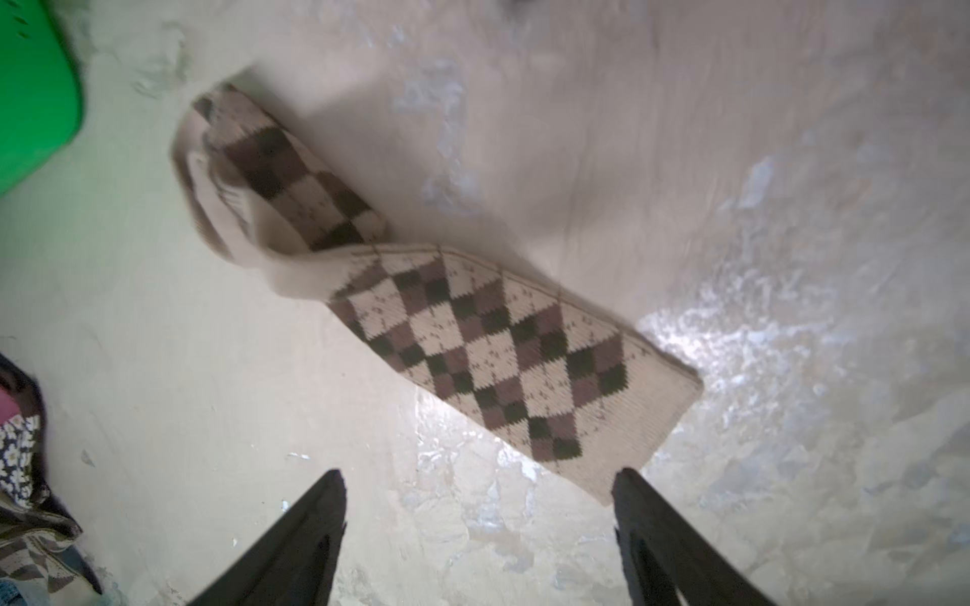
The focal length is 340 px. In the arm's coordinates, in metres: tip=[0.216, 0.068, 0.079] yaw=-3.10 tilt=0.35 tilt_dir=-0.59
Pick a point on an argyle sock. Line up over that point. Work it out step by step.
Argyle sock: at (482, 346)
Where the gripper would land: (524, 375)
Gap right in the picture ≈ -0.020 m
Gap up in the picture ≈ 0.013 m
Picture right, in the arm's axes = (cos(yaw), sin(yaw)) = (cos(-3.10), sin(-3.10)) = (-0.999, -0.042)
Picture up, in the arm's axes = (-sin(yaw), cos(yaw)) = (0.042, -0.999)
Move = gap right · picture right + gap up · picture up = -0.020 · (-0.999, -0.042) + 0.013 · (0.042, -0.999) = (0.021, -0.012) m
New position = tip + move = (0.216, 0.068) + (0.021, -0.012) = (0.237, 0.056) m
Distance to move = √(0.021² + (-0.012)²) = 0.024 m
Lined up before the move (within 0.02 m)? 0.024 ≥ 0.02, so no
